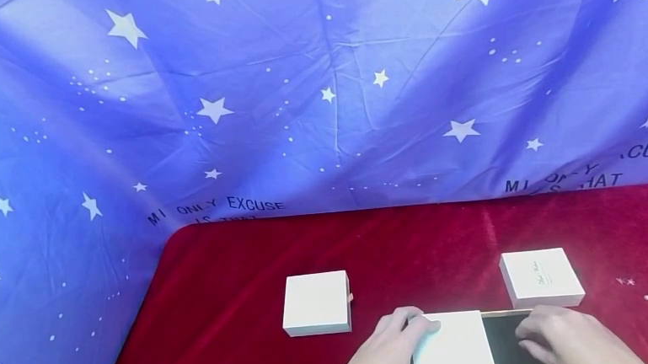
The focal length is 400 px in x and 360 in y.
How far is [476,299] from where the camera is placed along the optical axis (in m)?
0.528

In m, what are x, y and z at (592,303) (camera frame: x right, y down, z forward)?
(0.344, 0.172, 0.492)

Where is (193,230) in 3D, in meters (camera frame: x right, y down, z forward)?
(-0.248, 0.104, 0.750)

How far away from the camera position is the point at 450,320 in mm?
483

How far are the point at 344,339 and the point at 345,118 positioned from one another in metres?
0.335

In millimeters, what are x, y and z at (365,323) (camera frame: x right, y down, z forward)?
(59, 222, 542)

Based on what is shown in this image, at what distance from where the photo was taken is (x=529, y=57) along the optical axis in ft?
1.446

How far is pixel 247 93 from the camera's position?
51.6 cm

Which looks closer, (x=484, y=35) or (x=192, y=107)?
(x=484, y=35)

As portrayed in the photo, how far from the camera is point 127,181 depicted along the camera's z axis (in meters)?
0.639

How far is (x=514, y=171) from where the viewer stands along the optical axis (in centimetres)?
58.7

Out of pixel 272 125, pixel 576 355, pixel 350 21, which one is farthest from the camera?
pixel 272 125

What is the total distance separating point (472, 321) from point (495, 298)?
6.6 cm

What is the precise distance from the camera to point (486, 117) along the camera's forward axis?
511 millimetres

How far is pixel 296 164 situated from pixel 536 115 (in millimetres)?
335

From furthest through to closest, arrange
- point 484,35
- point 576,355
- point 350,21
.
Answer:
point 350,21 → point 484,35 → point 576,355

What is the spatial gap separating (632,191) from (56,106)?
2.745 ft

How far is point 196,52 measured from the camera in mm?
464

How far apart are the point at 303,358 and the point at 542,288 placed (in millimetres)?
330

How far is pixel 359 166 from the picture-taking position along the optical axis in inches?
23.00

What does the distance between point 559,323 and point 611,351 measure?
0.152 ft

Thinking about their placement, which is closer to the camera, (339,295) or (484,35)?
(484,35)

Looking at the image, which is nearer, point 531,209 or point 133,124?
point 133,124
